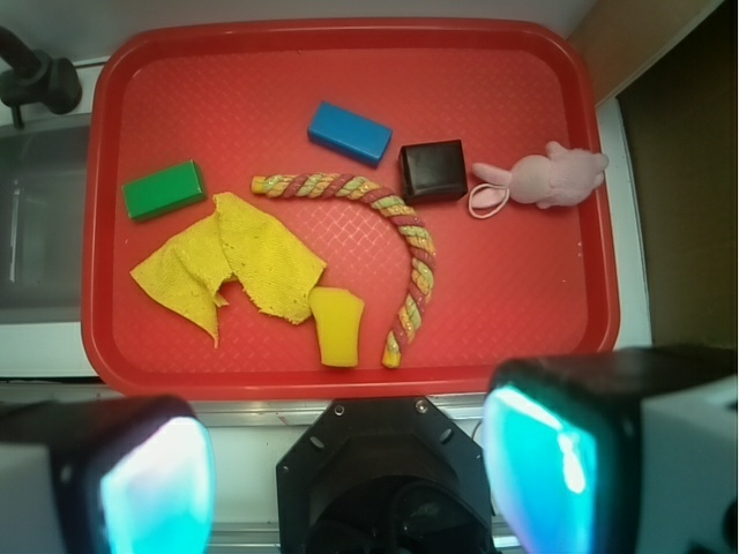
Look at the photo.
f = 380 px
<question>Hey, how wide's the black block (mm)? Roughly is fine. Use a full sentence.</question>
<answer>The width of the black block is 49 mm.</answer>
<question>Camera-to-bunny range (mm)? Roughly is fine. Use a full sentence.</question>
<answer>The depth of the bunny is 281 mm.</answer>
